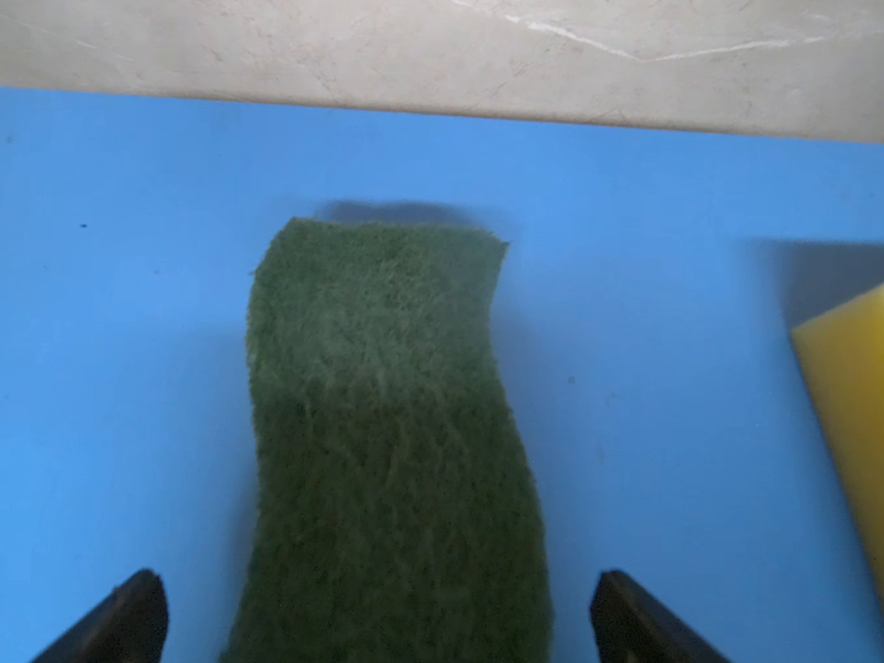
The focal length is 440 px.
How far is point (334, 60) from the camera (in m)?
0.334
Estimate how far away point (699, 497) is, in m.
0.123
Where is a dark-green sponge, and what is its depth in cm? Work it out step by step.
Pixel: (398, 614)
Endpoints: (257, 457), (533, 483)
Size in the image = √((533 − 257)² + (483 − 457)²) = 277 px
Physical size ≈ 6.6 cm
Depth = focal length × physical size ÷ size in the image = 440 × 6.6 ÷ 277 = 10.5 cm
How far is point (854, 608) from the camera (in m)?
0.113
